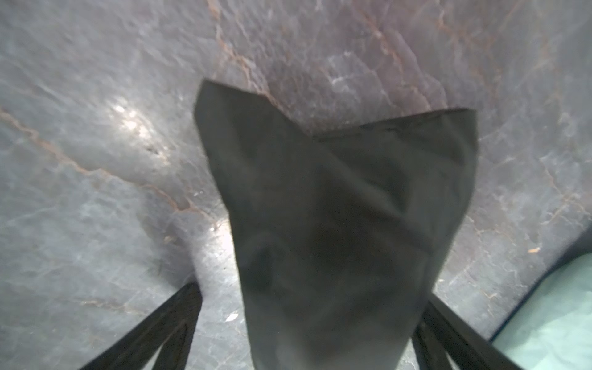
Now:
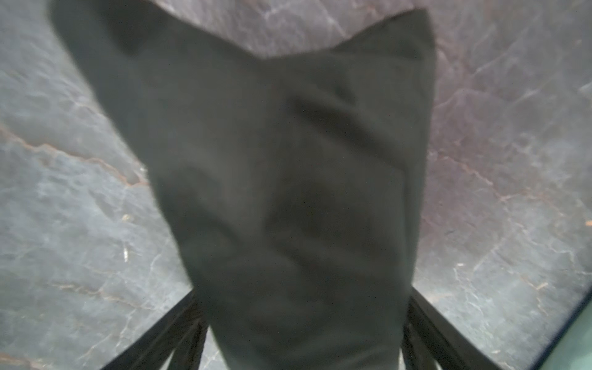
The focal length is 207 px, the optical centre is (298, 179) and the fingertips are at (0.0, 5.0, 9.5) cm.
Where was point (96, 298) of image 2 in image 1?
[118, 312]
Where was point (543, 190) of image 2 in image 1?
[505, 227]
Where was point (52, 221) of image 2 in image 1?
[90, 240]
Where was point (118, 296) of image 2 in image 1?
[143, 310]
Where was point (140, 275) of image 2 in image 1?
[169, 290]
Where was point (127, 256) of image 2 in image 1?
[161, 274]
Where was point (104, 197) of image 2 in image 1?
[150, 220]
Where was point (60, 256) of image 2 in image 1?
[89, 273]
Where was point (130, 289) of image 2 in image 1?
[156, 303]
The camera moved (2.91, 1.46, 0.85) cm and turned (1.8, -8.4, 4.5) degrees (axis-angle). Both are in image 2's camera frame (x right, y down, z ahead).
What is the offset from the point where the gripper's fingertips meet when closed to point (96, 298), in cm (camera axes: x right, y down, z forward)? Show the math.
In image 1: (118, 312)
Lens distortion: small
With the camera's turn undone = (118, 312) rotated by (-1.8, 8.4, -4.5) degrees = (172, 319)
Parallax in x = 172 − 96 = 76 px
Pixels from centre = 172 − 298 = -126 px
Depth = (focal length × move right − pixels from centre × move ahead) ÷ parallax = (207 × 2.91 − (-126) × 0.85) ÷ 76 = (602.37 − (-107.1)) ÷ 76 = 709.47 ÷ 76 = 9.3 cm
Right of the camera ≈ -9.2 cm
Down from the camera ≈ 5.0 cm
From the fingertips = (right, down, depth) − fingertips = (-9.2, 5.0, 9.3) − (0.0, 5.0, 9.5) = (-9.2, 0.0, -0.2) cm
Between the fingers? no
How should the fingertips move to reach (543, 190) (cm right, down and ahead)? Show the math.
In image 1: (505, 227)
Lens distortion: small
With the camera's turn undone = (505, 227) rotated by (-1.8, 8.4, -4.5) degrees = (583, 223)
Parallax in x = 583 − 543 = 40 px
Pixels from centre = 583 − 298 = 285 px
Depth = (focal length × move right − pixels from centre × move ahead) ÷ parallax = (207 × 2.91 − 285 × 0.85) ÷ 40 = (602.37 − 242.25) ÷ 40 = 360.12 ÷ 40 = 9.0 cm
Right of the camera = (x − centre x) × depth ÷ focal length = (543 − 298) × 9.0 ÷ 207 = 10.7 cm
Down from the camera = (y − centre y) × depth ÷ focal length = (190 − 179) × 9.0 ÷ 207 = 0.5 cm
From the fingertips = (right, down, depth) − fingertips = (10.7, 0.5, 9.0) − (0.0, 5.0, 9.5) = (10.7, -4.5, -0.5) cm
Between the fingers? no
